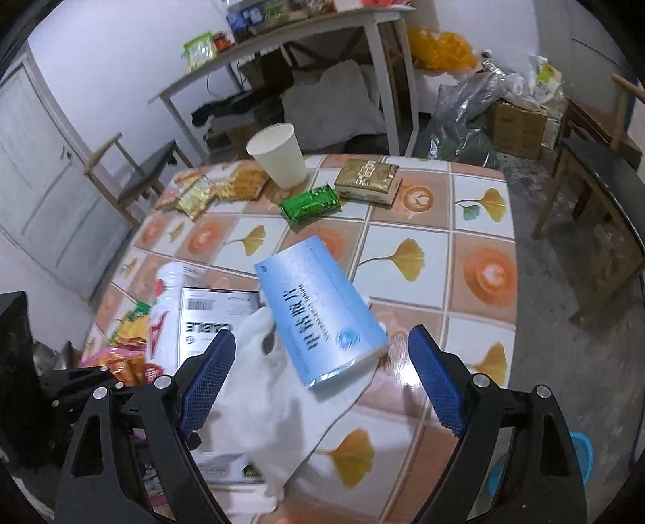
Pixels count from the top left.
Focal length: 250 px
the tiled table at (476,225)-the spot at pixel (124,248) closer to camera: The tiled table at (476,225).
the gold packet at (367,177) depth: 0.287 m.
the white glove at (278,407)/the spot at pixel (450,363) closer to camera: The spot at pixel (450,363).
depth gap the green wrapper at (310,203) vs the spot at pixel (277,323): 0.102 m.
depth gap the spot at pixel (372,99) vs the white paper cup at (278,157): 0.779 m.
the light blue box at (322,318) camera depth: 0.190 m.
